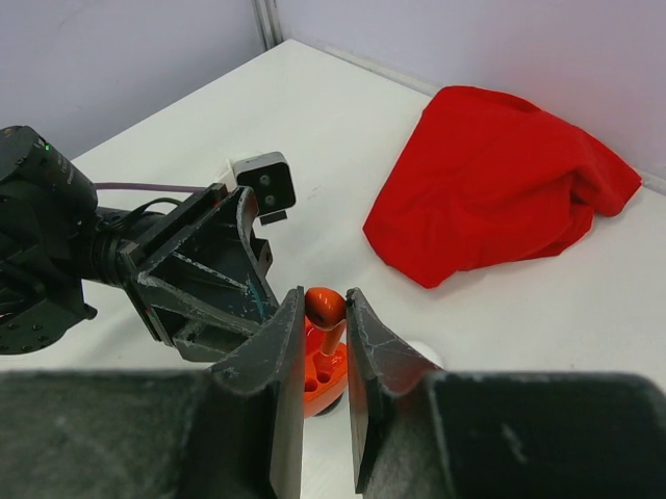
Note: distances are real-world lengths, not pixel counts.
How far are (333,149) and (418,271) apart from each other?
0.23 m

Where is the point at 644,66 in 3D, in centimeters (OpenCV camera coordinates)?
(29.6, -17.6, 38.3)

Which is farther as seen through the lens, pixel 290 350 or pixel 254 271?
pixel 254 271

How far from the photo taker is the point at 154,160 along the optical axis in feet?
1.87

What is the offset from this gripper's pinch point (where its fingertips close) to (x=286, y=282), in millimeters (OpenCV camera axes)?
(-46, 16, 273)

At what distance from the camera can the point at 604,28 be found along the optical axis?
38.7 cm

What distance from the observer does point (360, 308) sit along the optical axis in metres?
0.12

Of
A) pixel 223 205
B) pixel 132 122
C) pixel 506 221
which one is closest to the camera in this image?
pixel 223 205

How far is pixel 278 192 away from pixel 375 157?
0.791ft

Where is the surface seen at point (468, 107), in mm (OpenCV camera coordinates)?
(160, -169, 475)

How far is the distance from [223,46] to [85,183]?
1.848 feet

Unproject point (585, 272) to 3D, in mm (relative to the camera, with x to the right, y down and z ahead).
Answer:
(246, 22, 393)

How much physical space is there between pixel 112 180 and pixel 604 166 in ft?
1.95

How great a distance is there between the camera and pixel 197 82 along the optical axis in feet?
2.37

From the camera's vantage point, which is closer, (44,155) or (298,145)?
(44,155)

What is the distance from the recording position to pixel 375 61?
0.63m

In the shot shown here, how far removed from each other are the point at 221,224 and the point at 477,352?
24.7cm

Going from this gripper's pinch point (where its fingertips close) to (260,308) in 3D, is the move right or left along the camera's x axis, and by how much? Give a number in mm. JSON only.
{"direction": "left", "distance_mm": 35}

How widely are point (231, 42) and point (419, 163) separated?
485 mm

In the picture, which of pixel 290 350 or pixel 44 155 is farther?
pixel 44 155

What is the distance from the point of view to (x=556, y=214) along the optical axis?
1.258ft

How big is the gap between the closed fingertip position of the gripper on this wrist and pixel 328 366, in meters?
0.06

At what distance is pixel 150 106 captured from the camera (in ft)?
2.25

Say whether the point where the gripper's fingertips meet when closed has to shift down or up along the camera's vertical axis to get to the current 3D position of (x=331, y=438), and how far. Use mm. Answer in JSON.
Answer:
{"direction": "down", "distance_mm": 135}

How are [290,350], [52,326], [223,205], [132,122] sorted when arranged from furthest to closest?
1. [132,122]
2. [52,326]
3. [223,205]
4. [290,350]

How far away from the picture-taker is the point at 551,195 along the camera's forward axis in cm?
38.2

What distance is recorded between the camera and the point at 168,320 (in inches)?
9.03
